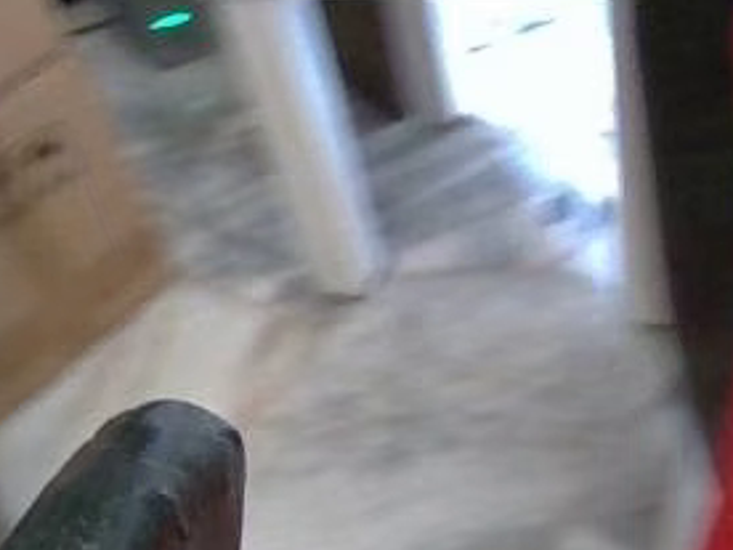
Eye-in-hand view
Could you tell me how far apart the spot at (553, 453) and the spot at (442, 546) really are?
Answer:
around 11.3 cm
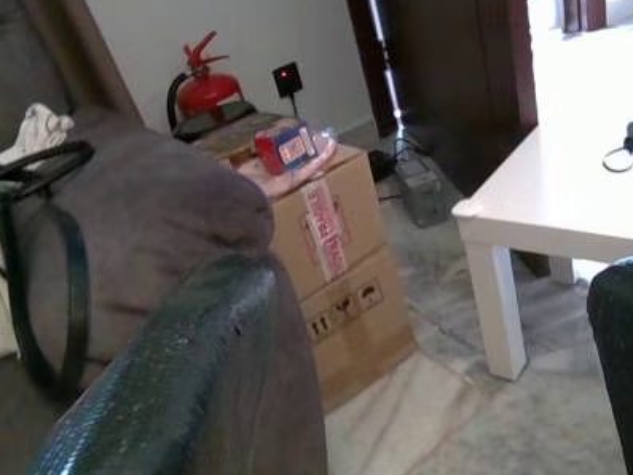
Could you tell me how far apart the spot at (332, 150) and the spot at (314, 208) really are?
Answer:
around 10.4 cm
